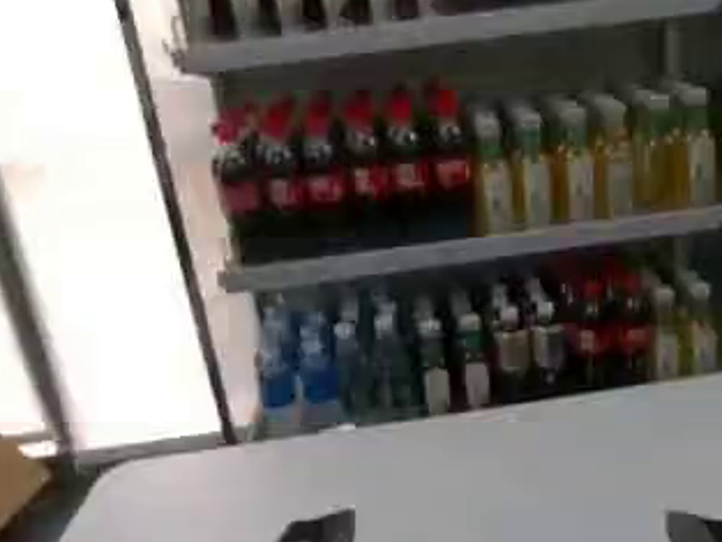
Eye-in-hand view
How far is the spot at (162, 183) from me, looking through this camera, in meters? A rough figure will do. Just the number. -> 1.21
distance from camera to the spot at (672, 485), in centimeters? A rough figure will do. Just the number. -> 44
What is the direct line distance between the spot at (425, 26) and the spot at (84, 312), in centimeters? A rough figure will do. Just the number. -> 126
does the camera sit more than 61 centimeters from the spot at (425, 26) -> yes
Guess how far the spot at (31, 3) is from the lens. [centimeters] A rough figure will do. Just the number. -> 186
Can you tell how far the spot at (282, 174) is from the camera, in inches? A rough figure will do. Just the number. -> 52
